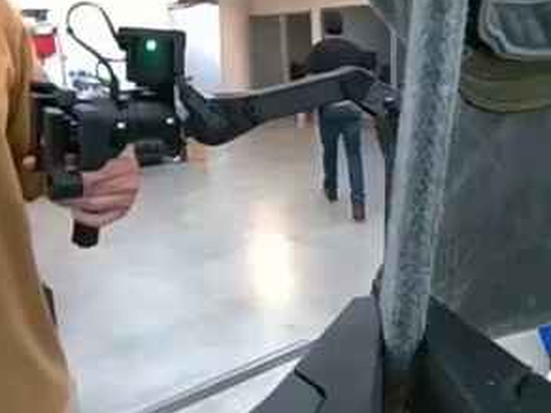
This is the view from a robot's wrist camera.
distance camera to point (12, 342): 26.4 inches
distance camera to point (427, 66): 3.0 inches
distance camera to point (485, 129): 5.5 inches
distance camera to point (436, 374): 3.1 inches
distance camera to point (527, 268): 6.1 inches
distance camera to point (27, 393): 27.1 inches
